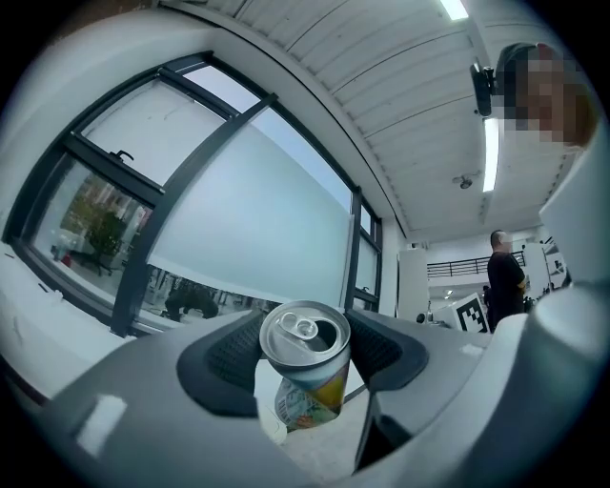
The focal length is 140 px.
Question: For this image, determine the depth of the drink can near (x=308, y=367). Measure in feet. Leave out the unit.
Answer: 0.2

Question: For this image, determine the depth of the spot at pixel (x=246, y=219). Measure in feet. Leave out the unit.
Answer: 2.9

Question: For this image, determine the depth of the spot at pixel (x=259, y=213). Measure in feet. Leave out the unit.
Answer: 3.2

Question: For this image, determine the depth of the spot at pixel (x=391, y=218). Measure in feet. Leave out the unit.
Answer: 8.3

